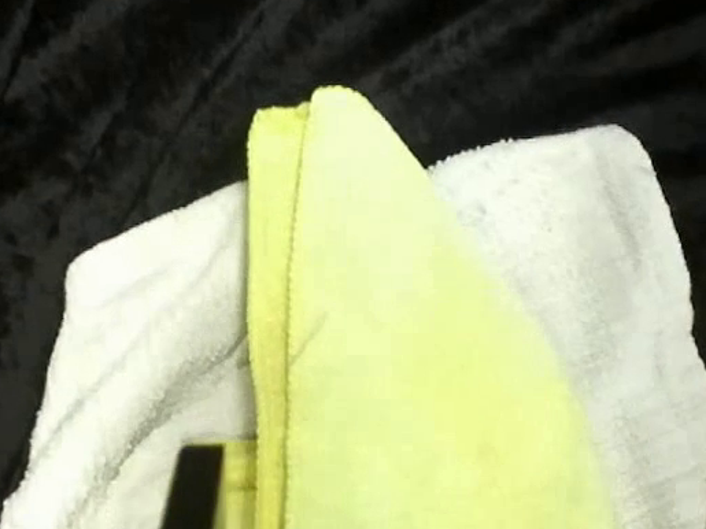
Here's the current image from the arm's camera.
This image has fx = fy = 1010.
Depth estimate for the spot at [406, 7], please. A rough figure will do.
Answer: Depth: 0.38 m.
How far away from the viewer does the yellow cloth near [431, 399] sit? A rough figure will do.
Answer: About 0.32 m.
How far away from the viewer does the spot at [494, 93] sit? A rough figure will do.
Answer: Approximately 0.38 m.
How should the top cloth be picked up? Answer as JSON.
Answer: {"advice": "Pinch a folded edge gently and lift slowly so the cloth beneath stays put."}
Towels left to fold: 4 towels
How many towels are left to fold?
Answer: There are 4 towels left to fold.
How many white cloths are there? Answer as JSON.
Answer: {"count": 1}
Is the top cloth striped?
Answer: No, it's plain.
